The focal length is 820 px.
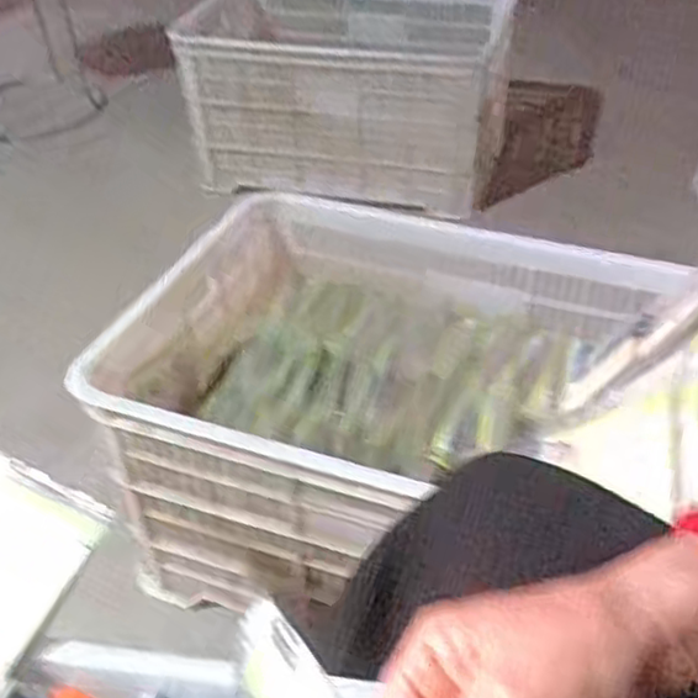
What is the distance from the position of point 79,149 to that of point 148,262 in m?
0.308

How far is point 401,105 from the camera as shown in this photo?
1448mm

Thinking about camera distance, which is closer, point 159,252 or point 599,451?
point 599,451

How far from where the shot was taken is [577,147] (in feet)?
5.844

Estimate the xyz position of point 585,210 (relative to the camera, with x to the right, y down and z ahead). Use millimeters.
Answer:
(486, -285, 1680)

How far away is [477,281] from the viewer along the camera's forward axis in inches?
38.83

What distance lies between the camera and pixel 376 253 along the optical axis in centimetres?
101.8

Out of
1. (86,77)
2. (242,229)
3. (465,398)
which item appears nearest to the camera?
(465,398)

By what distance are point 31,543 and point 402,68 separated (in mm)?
1088

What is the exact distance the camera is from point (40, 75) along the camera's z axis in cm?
190.5

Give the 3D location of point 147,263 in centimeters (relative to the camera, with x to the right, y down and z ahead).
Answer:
(-43.3, -18.4, 179.3)

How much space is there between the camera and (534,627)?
296 mm

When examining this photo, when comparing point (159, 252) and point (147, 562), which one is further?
point (159, 252)

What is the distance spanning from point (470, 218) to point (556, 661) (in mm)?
1365

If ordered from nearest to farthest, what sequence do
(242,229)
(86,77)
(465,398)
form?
1. (465,398)
2. (242,229)
3. (86,77)

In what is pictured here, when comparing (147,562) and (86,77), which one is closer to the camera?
(147,562)

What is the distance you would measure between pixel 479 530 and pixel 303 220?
2.059 ft

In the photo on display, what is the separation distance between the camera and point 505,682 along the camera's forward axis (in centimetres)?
28.8

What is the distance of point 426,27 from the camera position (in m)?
1.630

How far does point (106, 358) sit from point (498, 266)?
1.463 ft

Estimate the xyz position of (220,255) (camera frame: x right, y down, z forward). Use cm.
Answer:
(-16.5, -12.0, 106.6)

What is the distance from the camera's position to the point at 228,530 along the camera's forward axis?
0.828m

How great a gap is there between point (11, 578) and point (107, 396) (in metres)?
0.220
